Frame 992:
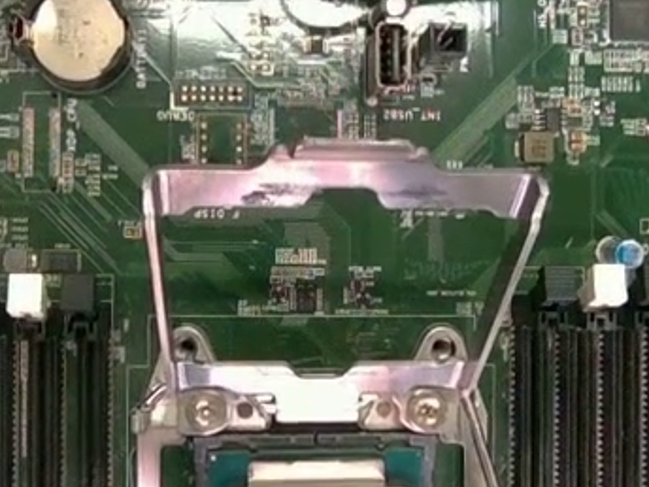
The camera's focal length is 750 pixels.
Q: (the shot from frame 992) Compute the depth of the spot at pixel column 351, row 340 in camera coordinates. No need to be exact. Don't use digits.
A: One hundred sixty-five millimetres.
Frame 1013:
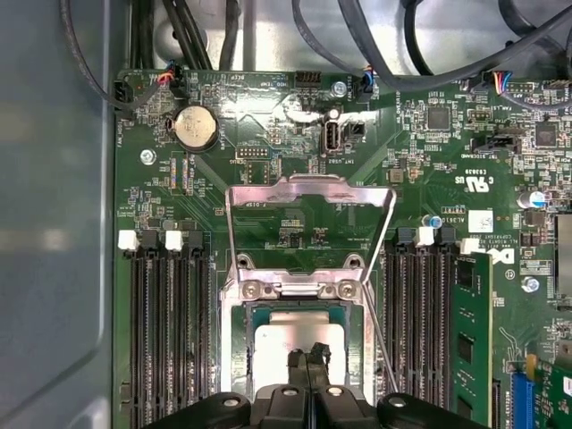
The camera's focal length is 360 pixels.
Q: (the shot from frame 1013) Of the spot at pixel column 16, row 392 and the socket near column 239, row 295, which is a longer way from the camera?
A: The socket near column 239, row 295.
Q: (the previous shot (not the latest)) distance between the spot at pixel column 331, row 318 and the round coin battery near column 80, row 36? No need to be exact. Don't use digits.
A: Eighty millimetres.
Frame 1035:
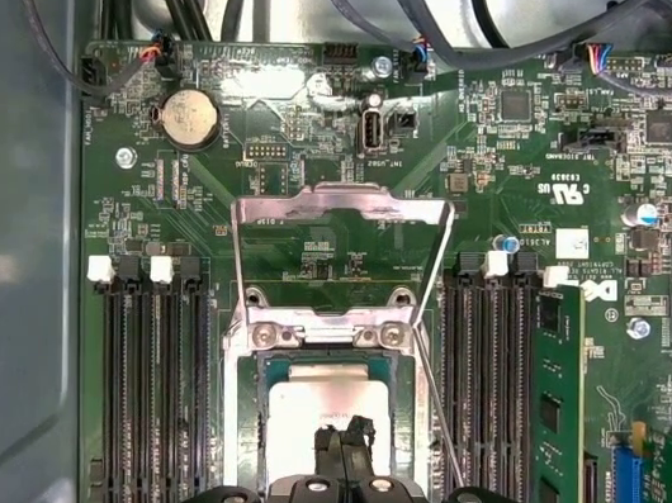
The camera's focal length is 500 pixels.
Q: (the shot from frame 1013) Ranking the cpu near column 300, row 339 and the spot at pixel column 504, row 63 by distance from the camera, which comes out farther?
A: The spot at pixel column 504, row 63.
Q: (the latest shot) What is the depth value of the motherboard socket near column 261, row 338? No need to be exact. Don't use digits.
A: One hundred eighty millimetres.
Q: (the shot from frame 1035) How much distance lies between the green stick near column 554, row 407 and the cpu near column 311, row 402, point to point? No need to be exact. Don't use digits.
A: Eighty-four millimetres.
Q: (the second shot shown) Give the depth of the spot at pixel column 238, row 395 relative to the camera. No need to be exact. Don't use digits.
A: One hundred one millimetres.
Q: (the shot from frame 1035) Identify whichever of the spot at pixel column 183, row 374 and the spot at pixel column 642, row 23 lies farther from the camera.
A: The spot at pixel column 642, row 23.
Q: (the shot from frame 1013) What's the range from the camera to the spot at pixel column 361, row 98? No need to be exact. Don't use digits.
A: One hundred seventy-six millimetres.
